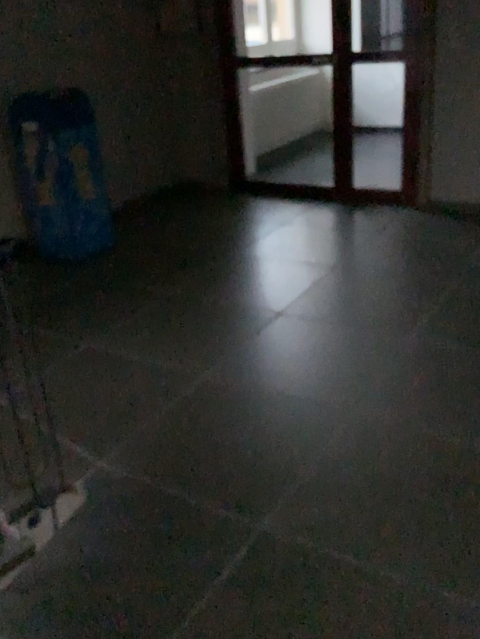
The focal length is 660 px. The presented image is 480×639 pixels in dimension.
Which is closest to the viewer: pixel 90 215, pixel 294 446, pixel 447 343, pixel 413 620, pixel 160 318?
pixel 413 620

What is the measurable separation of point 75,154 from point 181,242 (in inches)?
35.8

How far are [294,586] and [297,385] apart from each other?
105 centimetres

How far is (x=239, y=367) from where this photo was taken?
297cm

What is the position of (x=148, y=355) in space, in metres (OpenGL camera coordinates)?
(-0.43, -0.17, -3.15)

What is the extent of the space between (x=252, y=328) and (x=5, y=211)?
2109mm

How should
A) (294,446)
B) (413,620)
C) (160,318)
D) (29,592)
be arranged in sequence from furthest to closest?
(160,318)
(294,446)
(29,592)
(413,620)

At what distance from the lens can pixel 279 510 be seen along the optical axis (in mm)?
2126

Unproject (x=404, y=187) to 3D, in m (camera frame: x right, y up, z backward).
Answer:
(1.22, 0.98, -4.87)

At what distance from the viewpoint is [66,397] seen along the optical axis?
2866mm

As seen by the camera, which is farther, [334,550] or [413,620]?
[334,550]

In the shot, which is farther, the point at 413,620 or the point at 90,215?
the point at 90,215

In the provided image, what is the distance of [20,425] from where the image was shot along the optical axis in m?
2.21

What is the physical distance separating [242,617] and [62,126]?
3240mm

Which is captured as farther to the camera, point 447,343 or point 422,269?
point 422,269

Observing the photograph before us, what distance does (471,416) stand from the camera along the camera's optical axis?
2482 mm

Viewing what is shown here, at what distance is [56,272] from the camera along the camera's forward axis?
4.23m

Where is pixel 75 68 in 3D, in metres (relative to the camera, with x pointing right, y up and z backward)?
(-1.20, 1.82, -4.74)

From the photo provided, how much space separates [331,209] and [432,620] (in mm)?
3608

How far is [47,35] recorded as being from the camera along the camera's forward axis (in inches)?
176

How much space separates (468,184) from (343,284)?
62.9 inches

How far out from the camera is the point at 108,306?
3693 millimetres

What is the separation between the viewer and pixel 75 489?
2.35 m
